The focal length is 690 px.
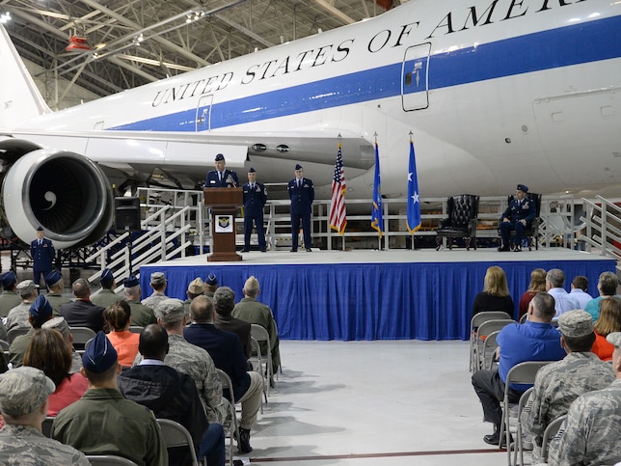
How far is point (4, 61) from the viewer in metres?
18.9

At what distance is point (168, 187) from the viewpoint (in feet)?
48.8

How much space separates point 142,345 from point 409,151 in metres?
7.65

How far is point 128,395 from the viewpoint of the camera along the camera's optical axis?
296 centimetres

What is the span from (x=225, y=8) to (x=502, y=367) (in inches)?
733

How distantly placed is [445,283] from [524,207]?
187cm

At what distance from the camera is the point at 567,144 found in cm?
865

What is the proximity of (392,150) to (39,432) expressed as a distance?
29.0 ft

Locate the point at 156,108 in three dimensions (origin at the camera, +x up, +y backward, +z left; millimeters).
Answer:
(2663, -14674, 3293)

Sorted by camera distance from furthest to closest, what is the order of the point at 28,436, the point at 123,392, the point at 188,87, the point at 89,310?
the point at 188,87, the point at 89,310, the point at 123,392, the point at 28,436

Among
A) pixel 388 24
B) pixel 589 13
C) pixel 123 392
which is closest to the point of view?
pixel 123 392

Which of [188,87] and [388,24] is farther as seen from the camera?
[188,87]

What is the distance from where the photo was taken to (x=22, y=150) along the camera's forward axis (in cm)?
980

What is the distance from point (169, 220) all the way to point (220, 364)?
6.75 metres

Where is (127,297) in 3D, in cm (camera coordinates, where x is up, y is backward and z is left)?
(-53, -564, 150)

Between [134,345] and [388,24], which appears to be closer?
[134,345]

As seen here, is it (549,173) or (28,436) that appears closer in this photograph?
(28,436)

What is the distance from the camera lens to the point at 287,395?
5601mm

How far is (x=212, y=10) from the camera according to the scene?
2166 centimetres

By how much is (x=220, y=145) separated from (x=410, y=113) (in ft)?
10.1

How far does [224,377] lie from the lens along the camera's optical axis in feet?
12.5

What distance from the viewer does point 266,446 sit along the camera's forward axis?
431 centimetres

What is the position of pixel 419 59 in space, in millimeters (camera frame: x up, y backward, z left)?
(2475, -9788, -1560)
